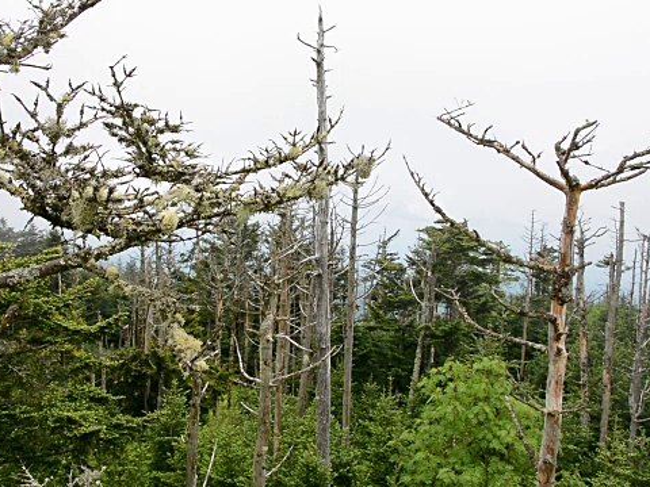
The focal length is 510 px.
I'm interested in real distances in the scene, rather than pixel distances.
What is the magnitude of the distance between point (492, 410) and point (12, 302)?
308 inches

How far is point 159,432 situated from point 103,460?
3.71m

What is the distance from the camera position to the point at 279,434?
43.9 ft

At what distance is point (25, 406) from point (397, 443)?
7317 mm

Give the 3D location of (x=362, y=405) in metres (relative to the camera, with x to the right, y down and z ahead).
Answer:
(1.41, 6.28, 19.85)

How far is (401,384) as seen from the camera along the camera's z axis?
946 inches

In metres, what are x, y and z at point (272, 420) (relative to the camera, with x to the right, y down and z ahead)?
(-1.54, 5.16, 14.73)

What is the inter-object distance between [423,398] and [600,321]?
56.7ft

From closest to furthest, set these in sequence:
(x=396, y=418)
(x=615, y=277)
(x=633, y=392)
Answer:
(x=396, y=418), (x=633, y=392), (x=615, y=277)

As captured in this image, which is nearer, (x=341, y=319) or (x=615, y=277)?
(x=615, y=277)

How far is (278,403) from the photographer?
13598mm

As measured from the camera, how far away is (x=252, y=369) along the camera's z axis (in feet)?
91.1

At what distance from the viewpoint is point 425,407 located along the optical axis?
9.56 metres

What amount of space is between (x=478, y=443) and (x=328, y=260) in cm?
409

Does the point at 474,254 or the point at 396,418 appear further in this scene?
the point at 474,254

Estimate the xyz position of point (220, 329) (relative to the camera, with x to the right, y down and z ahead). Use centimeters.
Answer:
(-120, 98, 572)

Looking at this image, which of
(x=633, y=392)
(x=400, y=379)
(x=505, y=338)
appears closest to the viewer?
(x=505, y=338)

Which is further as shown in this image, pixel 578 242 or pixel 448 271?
pixel 448 271

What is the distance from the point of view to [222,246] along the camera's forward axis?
20755mm

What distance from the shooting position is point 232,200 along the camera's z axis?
245cm

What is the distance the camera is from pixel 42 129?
225 centimetres

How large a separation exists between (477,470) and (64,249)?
25.5ft

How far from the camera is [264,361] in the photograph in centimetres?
664
